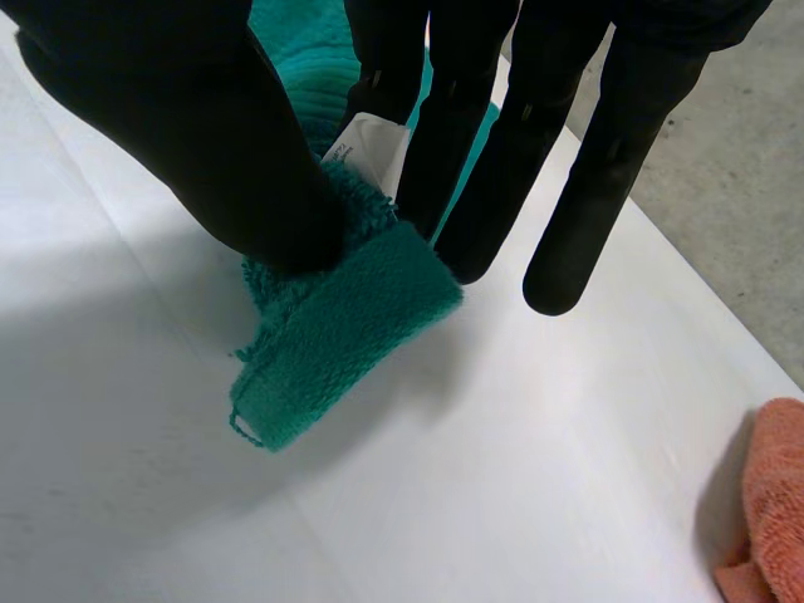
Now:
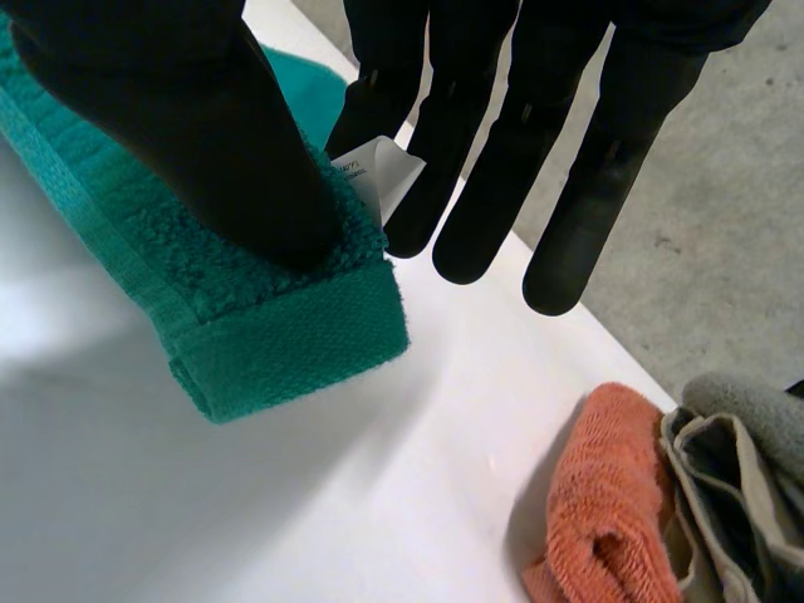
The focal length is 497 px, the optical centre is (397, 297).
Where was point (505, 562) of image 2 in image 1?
[697, 556]
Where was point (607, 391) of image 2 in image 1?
[786, 406]
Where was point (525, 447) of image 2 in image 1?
[701, 449]
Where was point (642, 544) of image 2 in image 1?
out of view
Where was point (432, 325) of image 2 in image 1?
[605, 316]
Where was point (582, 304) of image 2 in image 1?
[733, 315]
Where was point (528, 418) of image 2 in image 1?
[700, 421]
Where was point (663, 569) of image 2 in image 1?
out of view
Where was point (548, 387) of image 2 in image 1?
[714, 394]
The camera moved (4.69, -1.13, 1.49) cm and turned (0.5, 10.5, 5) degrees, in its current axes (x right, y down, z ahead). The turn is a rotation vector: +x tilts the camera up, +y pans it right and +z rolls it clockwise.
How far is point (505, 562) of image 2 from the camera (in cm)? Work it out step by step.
Match in image 1: (697, 556)
Lens distortion: small
With the camera's turn undone = (697, 556) rotated by (-0.5, -10.5, -5) degrees = (604, 517)
Parallax in x = 604 - 505 = 99 px
Pixels from centre = 604 - 397 = 207 px
Depth = (focal length * move right - pixels from centre * move ahead) / parallax = (497 * 4.69 - 207 * 1.49) / 99 = (2330.93 - 308.43) / 99 = 2022.5 / 99 = 20.4 cm
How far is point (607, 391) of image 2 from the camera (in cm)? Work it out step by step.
Match in image 1: (786, 406)
Lens distortion: small
With the camera's turn undone = (786, 406) rotated by (-0.5, -10.5, -5) degrees = (664, 371)
Parallax in x = 664 - 607 = 57 px
Pixels from centre = 664 - 397 = 267 px
Depth = (focal length * move right - pixels from centre * move ahead) / parallax = (497 * 4.69 - 267 * 1.49) / 57 = (2330.93 - 397.83) / 57 = 1933.1 / 57 = 33.9 cm
